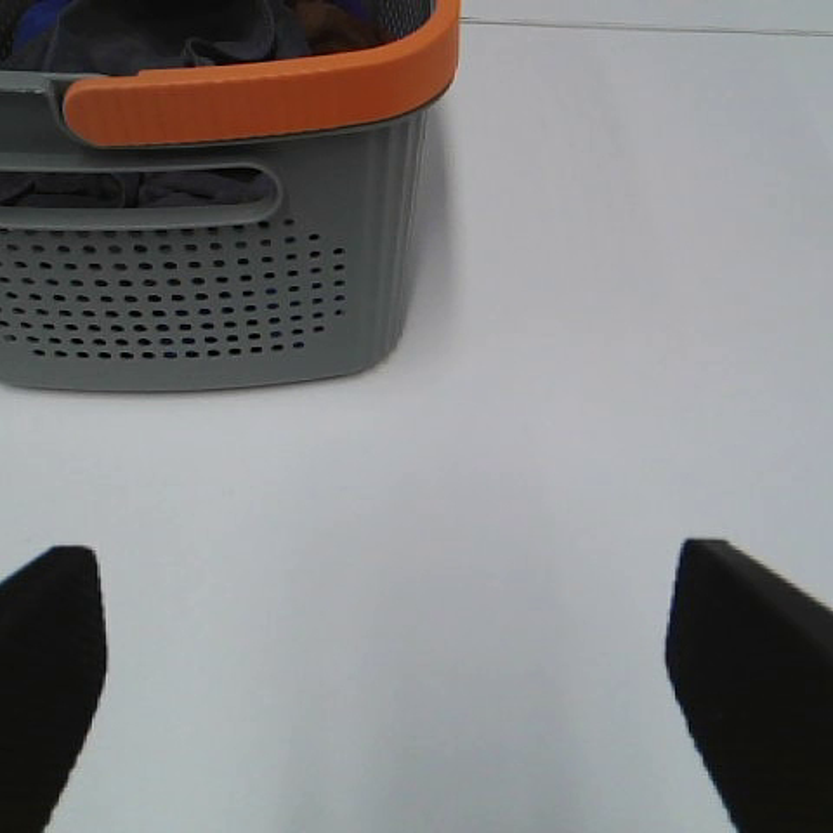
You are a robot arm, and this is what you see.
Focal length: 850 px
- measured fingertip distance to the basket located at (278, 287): 27.2 centimeters.
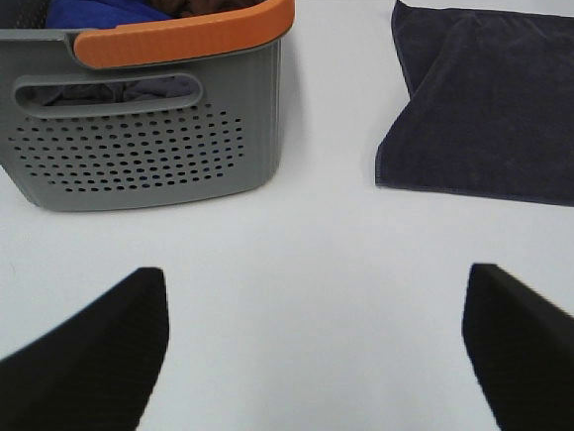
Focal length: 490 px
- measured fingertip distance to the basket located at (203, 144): 29.0 centimeters.
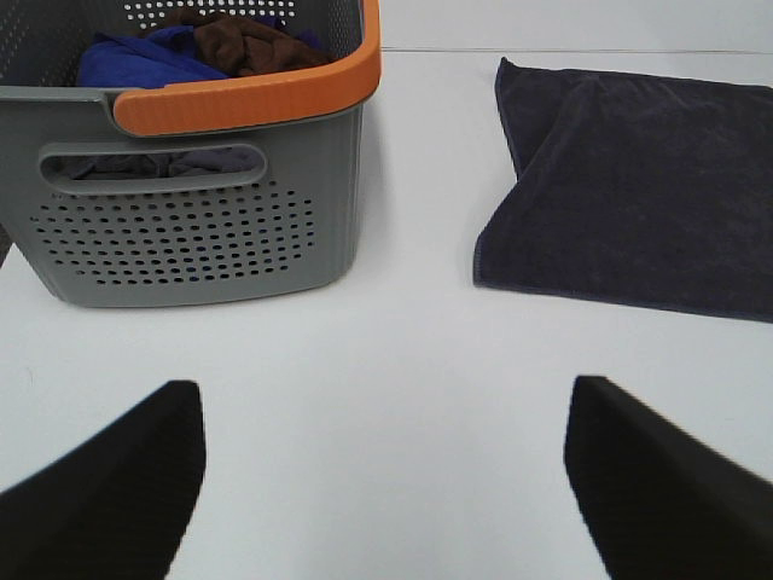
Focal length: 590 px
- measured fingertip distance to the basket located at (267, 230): 28.3 centimeters.
